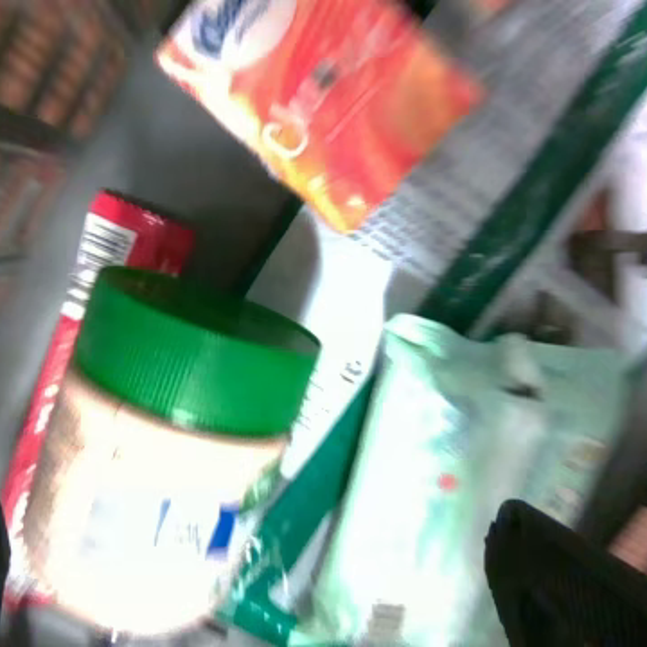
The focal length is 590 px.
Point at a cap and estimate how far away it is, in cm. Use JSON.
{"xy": [189, 351], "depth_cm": 13.5}
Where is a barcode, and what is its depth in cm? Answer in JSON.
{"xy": [108, 239], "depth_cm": 18.4}
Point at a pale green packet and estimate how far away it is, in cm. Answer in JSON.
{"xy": [493, 416], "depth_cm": 17.7}
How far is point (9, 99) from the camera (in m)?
0.116
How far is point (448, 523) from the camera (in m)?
0.188
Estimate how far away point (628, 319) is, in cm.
19.7
